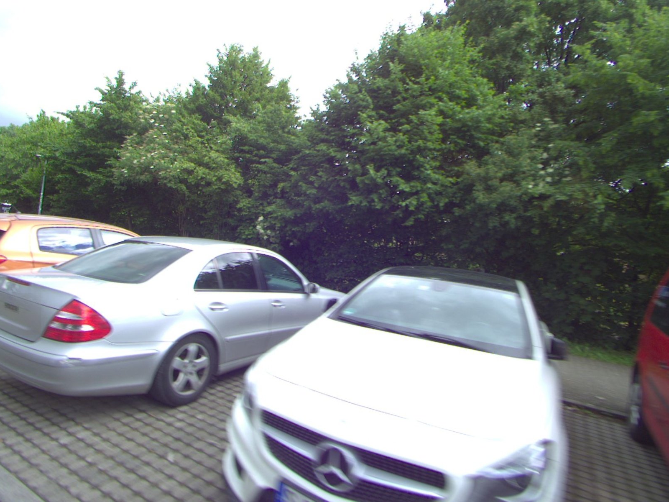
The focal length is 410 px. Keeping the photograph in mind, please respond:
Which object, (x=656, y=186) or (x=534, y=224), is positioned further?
(x=534, y=224)

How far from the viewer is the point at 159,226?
54.9 ft

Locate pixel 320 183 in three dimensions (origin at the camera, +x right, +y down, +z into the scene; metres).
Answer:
(-0.38, -1.74, 11.15)

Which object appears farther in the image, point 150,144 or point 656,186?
point 150,144

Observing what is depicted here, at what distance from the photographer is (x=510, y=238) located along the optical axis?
10.1m

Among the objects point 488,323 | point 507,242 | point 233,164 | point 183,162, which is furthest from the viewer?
point 233,164

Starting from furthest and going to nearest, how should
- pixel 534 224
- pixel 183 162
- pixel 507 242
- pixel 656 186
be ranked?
pixel 183 162, pixel 507 242, pixel 534 224, pixel 656 186

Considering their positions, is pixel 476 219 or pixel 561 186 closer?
pixel 561 186

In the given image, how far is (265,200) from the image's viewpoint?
1340 centimetres

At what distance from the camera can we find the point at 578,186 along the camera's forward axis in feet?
28.4

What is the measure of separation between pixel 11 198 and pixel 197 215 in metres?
12.0

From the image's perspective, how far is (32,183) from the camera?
19.3m

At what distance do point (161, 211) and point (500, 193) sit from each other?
13257mm

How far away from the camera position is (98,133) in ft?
52.3

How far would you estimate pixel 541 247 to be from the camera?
400 inches

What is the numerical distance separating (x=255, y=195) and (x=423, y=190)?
18.6 ft

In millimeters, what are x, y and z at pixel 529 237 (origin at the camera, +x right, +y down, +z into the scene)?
(4512, -297, 9822)

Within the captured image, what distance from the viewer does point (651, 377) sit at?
3.88 m

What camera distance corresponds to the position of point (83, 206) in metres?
19.5

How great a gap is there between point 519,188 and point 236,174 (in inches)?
312

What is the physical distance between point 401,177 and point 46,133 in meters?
19.3

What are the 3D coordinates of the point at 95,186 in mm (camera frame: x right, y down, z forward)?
(-9242, -2390, 15558)

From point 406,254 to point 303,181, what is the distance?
3.60m
